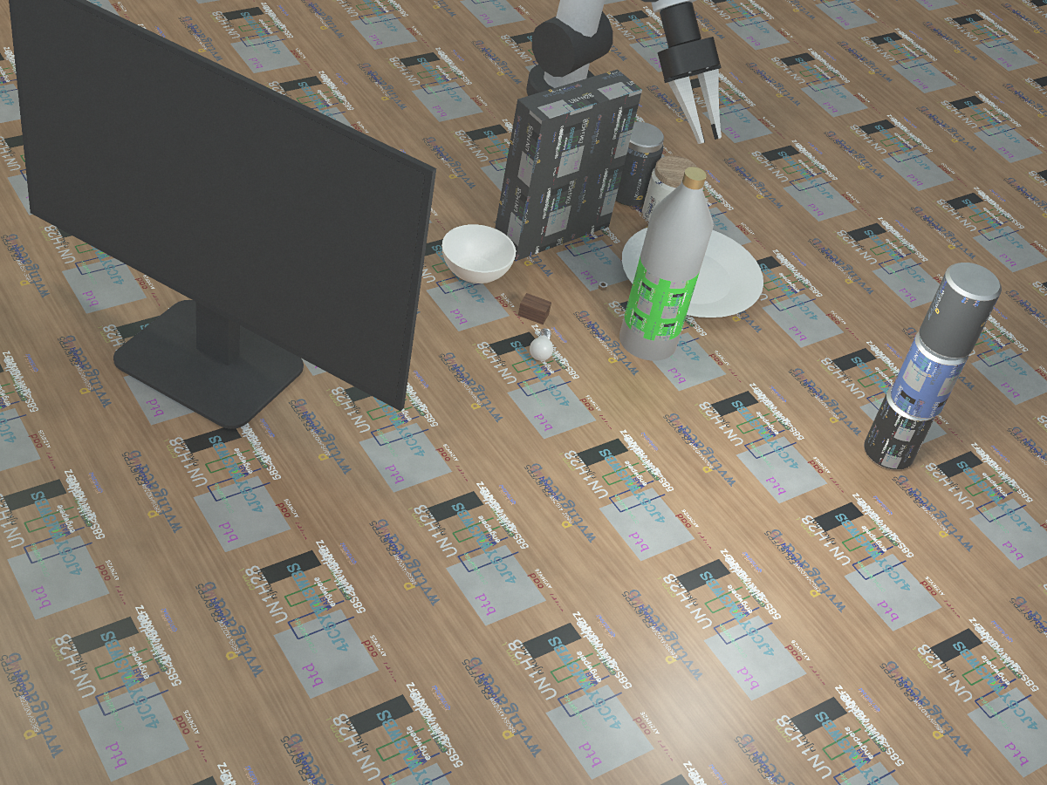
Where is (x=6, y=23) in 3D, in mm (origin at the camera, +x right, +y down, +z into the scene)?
(-892, -636, 2569)

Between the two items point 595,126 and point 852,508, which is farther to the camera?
point 595,126

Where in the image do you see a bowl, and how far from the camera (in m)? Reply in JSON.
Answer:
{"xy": [478, 253], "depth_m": 2.309}

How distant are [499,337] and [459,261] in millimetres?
170

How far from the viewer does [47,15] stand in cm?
181.4

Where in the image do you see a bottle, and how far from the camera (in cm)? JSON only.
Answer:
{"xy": [667, 270], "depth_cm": 208.6}

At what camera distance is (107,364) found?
6.674 ft

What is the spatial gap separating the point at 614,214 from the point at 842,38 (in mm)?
824

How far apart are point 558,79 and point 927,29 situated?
2.975ft

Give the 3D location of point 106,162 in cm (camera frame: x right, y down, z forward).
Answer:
(-53.8, -29.6, 191.9)

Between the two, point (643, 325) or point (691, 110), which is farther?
point (691, 110)

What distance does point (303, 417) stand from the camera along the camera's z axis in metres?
2.02

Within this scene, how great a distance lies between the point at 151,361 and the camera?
2.04 meters

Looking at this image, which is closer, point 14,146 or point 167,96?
point 167,96

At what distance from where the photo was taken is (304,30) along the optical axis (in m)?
2.69

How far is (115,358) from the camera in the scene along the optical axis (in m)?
2.03

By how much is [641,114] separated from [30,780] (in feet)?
5.23

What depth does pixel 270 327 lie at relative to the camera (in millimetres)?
1940

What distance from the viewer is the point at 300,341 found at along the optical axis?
1.93 metres
